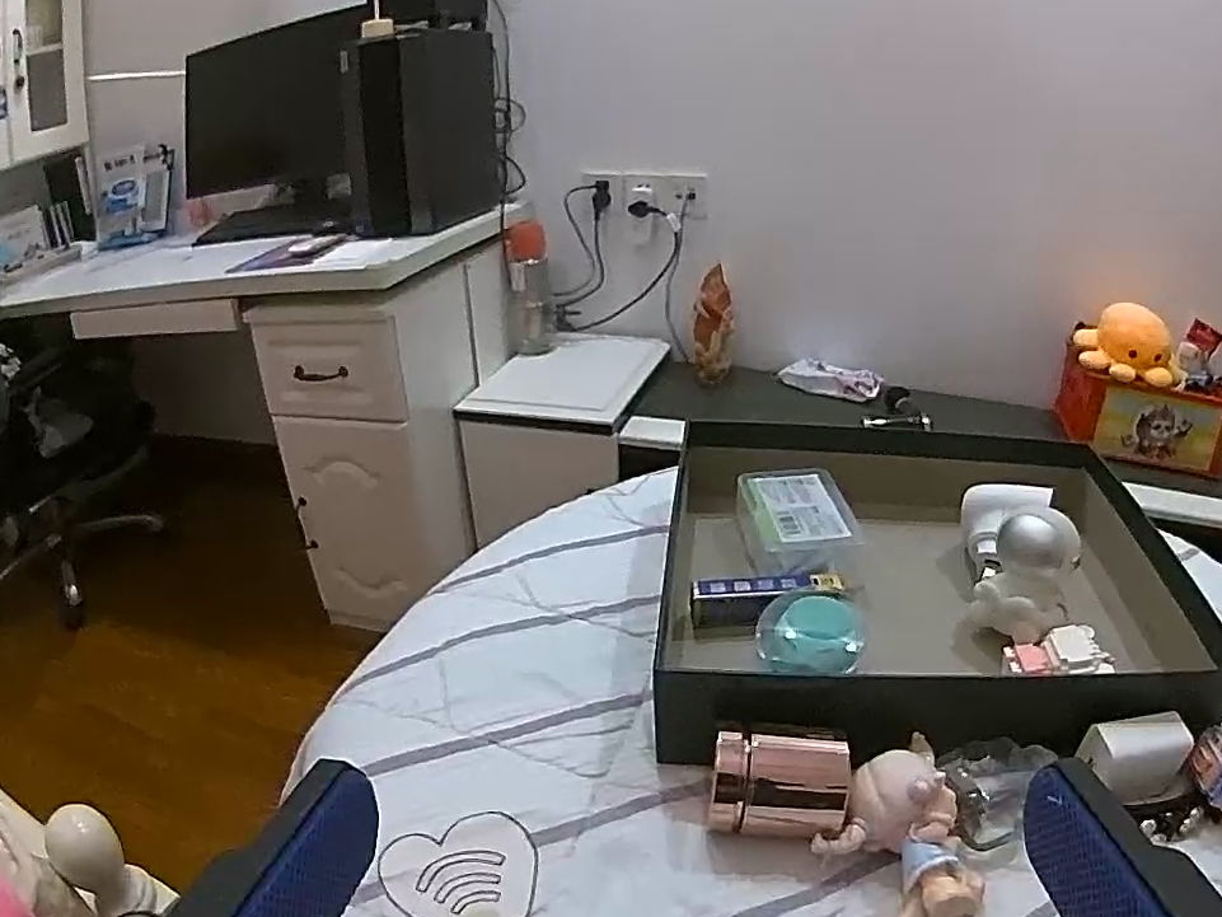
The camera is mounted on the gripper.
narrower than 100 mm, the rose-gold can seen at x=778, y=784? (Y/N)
Y.
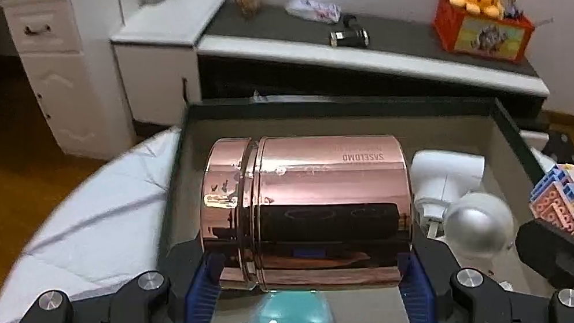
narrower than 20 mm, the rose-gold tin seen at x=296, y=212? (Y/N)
N.
